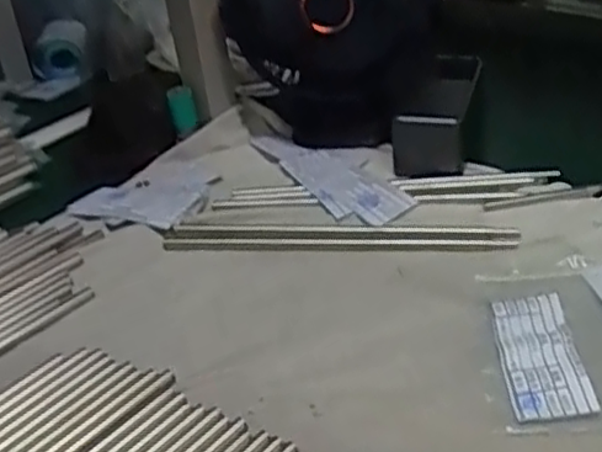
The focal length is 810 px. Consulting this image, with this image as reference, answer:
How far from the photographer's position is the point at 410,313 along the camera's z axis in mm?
484

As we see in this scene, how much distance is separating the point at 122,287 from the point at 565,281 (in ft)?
0.925

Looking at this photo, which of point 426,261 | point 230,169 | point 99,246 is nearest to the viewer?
point 426,261

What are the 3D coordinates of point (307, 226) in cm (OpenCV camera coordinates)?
(0.4, 0.0, 56.4)

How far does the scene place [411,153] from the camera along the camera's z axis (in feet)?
1.985

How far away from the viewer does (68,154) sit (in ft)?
2.211

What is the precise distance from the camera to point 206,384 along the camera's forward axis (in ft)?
1.439

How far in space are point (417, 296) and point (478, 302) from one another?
0.123 feet

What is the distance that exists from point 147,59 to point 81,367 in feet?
1.554

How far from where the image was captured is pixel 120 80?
0.845 metres

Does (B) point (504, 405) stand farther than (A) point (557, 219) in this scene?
No

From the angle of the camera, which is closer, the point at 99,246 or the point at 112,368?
the point at 112,368

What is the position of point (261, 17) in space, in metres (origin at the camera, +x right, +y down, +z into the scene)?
(-0.035, -0.184, 0.710)

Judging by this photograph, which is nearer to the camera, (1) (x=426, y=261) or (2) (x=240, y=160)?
(1) (x=426, y=261)

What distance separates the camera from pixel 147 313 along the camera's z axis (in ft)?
1.689

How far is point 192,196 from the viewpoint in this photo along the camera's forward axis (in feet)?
2.034

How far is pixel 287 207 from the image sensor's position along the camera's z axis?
595mm

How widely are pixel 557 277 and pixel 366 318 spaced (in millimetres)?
118

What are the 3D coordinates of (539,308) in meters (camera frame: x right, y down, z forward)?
(0.137, 0.048, 0.462)

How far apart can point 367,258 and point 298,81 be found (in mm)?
211

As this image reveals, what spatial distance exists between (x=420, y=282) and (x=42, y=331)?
0.232 m

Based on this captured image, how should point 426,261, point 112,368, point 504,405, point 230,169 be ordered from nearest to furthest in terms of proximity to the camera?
point 504,405
point 112,368
point 426,261
point 230,169

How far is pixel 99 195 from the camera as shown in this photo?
2.121 feet
